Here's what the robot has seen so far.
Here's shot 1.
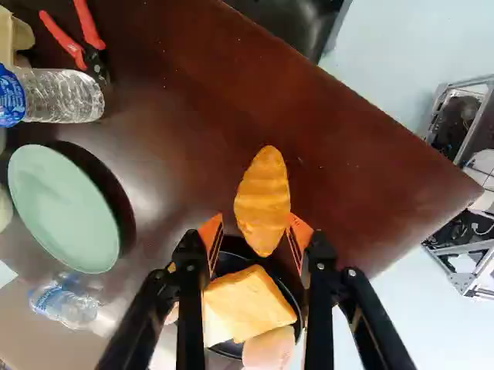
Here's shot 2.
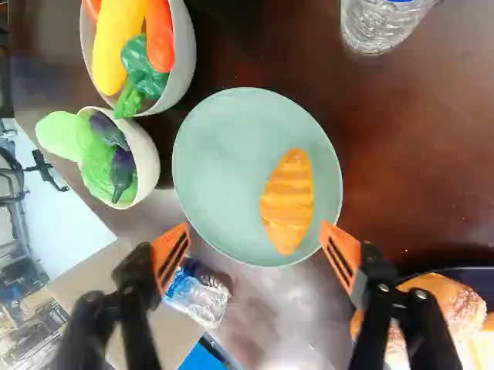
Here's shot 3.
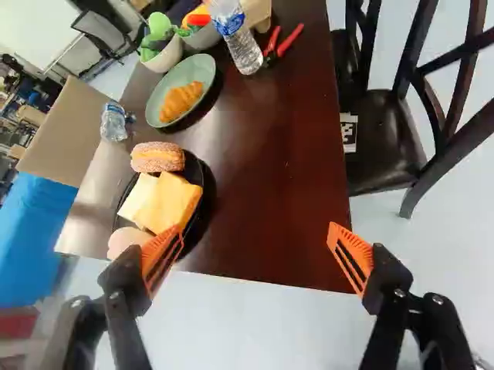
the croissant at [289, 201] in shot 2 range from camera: 21.1 centimeters
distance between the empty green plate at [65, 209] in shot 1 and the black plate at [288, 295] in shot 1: 42.2 centimeters
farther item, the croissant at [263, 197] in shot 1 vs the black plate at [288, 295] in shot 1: The black plate
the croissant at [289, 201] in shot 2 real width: 6.3 centimeters
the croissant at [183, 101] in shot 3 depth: 46.1 centimeters
